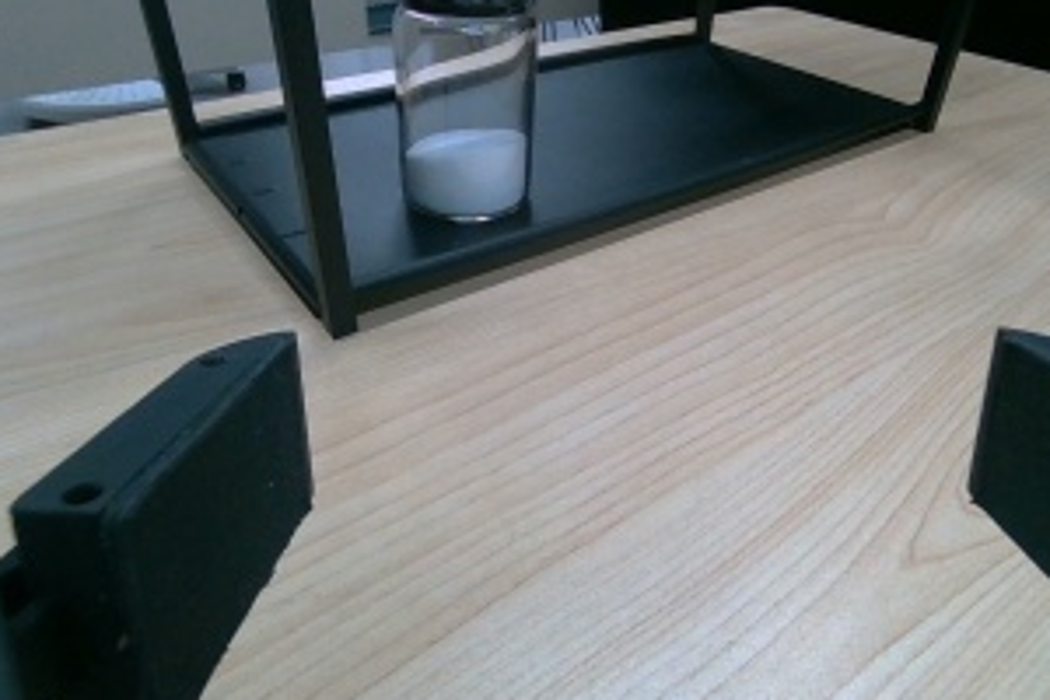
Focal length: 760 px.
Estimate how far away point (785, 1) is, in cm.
109.0
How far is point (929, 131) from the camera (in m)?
0.487
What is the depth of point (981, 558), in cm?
20.8
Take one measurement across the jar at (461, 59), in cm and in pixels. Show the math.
Actual size: about 5.6 cm
Edge pixels: (397, 59), (533, 59)
Size in pixels = 533 - 397 = 136 px
